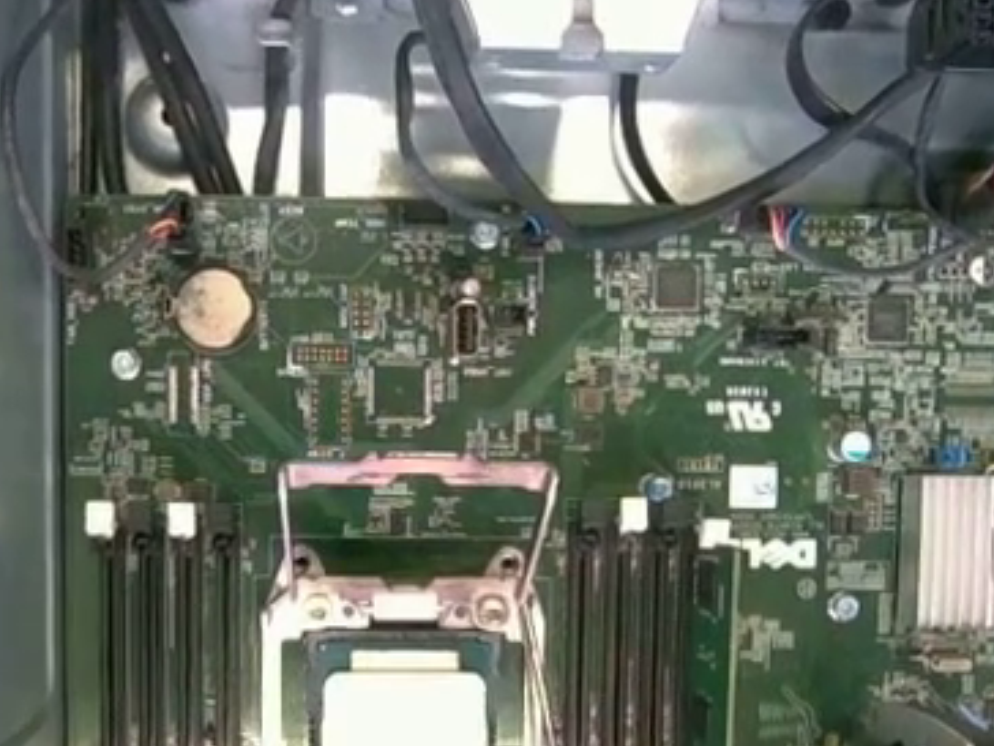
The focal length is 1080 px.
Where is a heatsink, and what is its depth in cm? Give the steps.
Position in the image: (987, 542)
Opposite edges: (989, 474), (989, 629)
Size in the image = 629 - 474 = 155 px
Actual size ≈ 4.2 cm
Depth = focal length · actual size / size in the image = 1080 · 4.2 / 155 = 29.3 cm
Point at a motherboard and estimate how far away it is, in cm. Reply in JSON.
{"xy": [684, 599], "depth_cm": 29.2}
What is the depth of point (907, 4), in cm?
30.3
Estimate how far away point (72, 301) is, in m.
0.287
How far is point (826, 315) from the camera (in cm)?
29.3
